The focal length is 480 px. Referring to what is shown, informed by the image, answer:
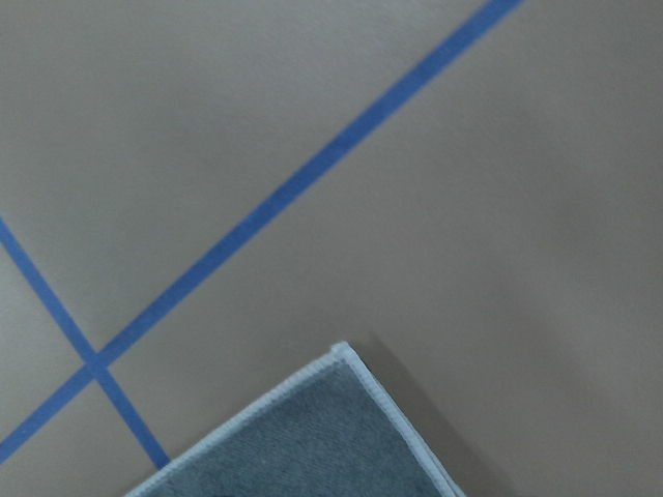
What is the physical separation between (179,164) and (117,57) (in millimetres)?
69

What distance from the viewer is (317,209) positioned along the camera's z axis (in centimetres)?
23.0

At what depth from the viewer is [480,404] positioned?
215 millimetres

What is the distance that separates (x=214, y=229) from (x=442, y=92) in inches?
5.06

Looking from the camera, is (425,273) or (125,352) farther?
(125,352)

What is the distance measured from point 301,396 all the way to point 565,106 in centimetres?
17.7

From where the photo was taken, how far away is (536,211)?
0.205 m

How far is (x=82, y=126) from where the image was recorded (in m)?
0.263

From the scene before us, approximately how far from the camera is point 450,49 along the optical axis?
0.692 ft

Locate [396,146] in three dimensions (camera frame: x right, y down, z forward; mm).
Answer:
(30, -46, 219)

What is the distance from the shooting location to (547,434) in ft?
0.684

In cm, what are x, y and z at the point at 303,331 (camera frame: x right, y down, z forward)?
(-1.4, 4.2, 23.5)

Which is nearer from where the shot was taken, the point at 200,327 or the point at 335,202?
the point at 335,202

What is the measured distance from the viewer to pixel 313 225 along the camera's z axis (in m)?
0.231

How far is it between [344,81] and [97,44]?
14.1 centimetres

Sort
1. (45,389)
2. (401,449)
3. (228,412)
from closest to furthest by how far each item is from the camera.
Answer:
(401,449) < (228,412) < (45,389)

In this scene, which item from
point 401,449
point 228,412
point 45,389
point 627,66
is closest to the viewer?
point 627,66

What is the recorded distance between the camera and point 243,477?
245mm

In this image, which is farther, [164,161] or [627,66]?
[164,161]

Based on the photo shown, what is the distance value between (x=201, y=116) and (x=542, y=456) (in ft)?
0.745

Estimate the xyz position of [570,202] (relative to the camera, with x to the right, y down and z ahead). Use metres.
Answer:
(0.101, -0.019, 0.202)

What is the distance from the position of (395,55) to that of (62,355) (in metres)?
0.243

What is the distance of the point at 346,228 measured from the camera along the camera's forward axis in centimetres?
22.7
